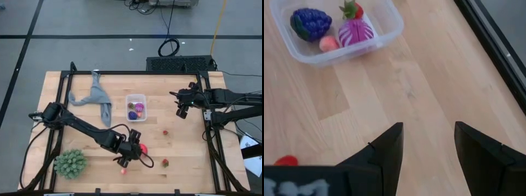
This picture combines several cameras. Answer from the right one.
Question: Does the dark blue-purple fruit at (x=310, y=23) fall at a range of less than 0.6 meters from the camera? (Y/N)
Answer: Y

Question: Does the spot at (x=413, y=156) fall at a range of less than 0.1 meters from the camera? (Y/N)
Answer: N

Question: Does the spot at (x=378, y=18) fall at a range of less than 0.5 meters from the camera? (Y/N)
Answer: Y

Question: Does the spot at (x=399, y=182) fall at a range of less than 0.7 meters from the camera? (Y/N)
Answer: Y

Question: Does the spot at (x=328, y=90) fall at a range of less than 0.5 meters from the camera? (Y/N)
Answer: Y

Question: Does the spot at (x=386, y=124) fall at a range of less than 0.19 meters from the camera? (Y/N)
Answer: N

